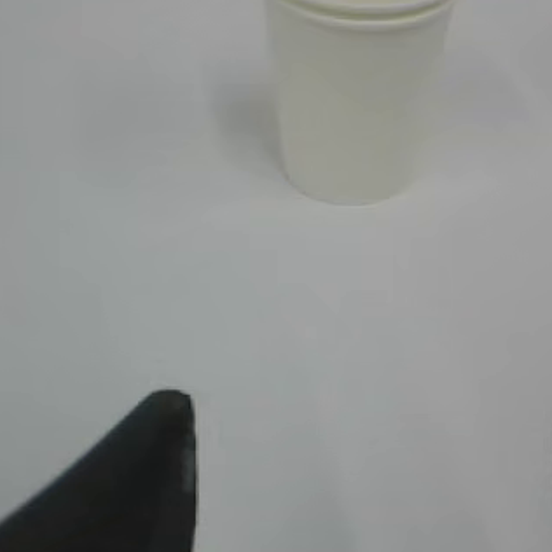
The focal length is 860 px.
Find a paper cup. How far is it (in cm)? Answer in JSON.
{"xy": [358, 65], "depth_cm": 27.7}
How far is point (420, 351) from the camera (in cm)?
27.1
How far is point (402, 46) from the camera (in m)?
0.28
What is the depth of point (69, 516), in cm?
8.5
